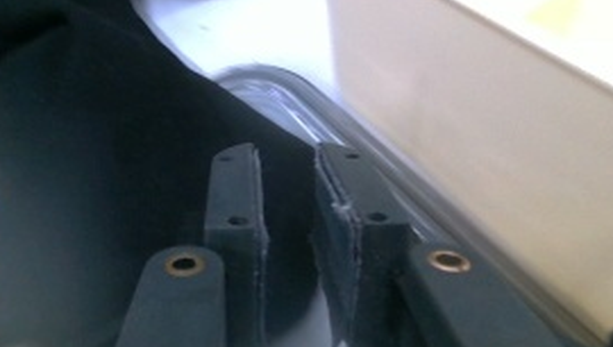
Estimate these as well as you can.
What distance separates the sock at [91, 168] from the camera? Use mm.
157
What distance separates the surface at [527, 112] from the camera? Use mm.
108
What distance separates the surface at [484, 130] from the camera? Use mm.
124
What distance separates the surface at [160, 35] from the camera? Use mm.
219
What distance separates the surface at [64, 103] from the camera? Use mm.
169
